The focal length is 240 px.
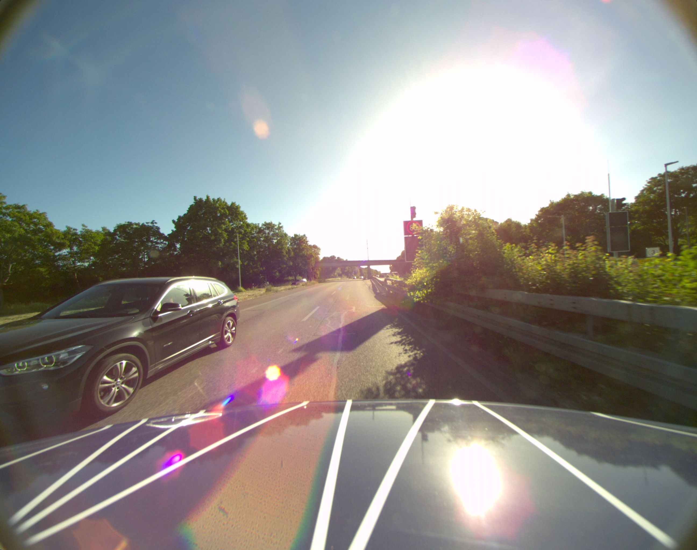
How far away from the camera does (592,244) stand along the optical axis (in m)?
53.8

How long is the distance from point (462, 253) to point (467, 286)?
4.26 ft

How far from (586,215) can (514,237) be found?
47.0 feet

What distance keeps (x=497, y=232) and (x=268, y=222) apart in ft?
177

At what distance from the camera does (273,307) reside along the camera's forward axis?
13.5 m

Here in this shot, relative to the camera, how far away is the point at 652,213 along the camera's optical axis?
141 ft

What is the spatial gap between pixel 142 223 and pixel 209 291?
142ft

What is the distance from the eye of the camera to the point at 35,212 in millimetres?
30210

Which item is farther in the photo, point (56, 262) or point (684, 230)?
point (684, 230)

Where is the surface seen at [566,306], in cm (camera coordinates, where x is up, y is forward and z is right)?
(-38, 318, 281)

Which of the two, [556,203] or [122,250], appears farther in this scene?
[556,203]

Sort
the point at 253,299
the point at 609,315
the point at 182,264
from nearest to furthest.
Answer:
the point at 609,315 → the point at 253,299 → the point at 182,264

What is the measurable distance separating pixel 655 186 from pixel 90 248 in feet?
312

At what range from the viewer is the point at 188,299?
4.45 meters

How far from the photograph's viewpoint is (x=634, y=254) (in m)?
50.1

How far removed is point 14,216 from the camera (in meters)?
27.1

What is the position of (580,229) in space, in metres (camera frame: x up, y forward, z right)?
(10.27, 51.82, 48.86)

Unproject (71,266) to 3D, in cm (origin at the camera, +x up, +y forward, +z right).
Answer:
(165, 3473, -3954)

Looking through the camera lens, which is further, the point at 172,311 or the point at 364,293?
the point at 364,293

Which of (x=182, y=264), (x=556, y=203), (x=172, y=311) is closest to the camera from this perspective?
(x=172, y=311)

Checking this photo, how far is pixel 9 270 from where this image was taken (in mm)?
29867

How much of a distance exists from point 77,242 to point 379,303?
4797 centimetres

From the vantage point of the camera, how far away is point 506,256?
5450 millimetres
